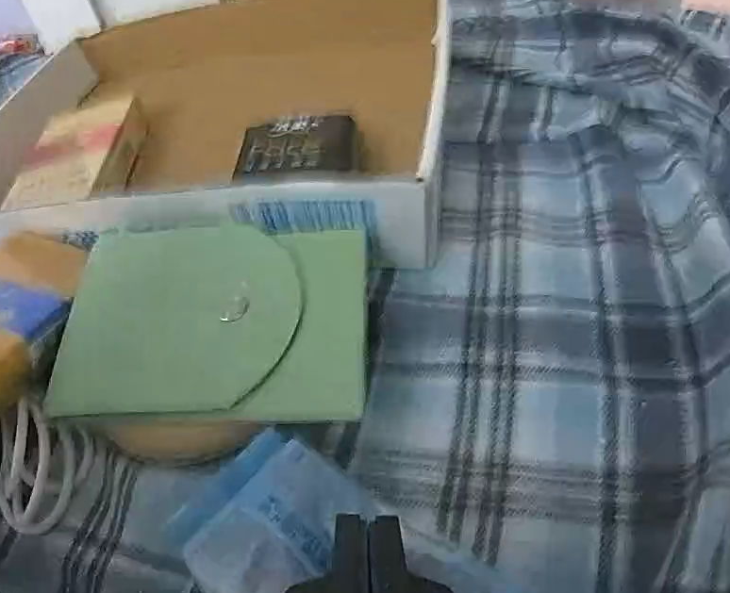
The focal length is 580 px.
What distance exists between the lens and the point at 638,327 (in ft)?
0.570

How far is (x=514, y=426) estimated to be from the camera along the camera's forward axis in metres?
0.157

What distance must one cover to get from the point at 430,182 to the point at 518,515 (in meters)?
0.100

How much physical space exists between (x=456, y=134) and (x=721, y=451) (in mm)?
180

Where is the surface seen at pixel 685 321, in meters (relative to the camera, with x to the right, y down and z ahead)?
(0.106, 0.005, 0.172)

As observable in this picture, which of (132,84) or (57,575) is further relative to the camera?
(132,84)

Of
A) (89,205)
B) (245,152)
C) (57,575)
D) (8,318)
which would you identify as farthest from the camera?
(245,152)

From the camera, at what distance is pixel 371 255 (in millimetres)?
199

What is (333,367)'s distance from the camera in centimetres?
15.5

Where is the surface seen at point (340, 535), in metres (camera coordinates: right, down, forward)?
(-0.005, 0.046, 0.106)

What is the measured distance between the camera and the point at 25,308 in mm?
166

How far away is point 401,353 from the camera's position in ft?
0.584

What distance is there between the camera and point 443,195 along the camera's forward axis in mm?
227

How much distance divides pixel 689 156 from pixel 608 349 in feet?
0.368

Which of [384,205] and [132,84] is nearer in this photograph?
[384,205]

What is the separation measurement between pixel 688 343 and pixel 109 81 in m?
0.370

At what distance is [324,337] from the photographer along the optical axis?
16.1 cm

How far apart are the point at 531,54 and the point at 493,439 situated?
232mm

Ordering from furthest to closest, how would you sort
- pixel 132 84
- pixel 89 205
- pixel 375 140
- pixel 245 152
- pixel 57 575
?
pixel 132 84 → pixel 375 140 → pixel 245 152 → pixel 89 205 → pixel 57 575

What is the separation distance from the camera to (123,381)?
153 millimetres

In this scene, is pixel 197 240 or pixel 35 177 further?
pixel 35 177

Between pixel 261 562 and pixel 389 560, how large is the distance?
0.110ft

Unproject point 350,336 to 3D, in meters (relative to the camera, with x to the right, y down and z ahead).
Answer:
(-0.004, 0.011, 0.162)
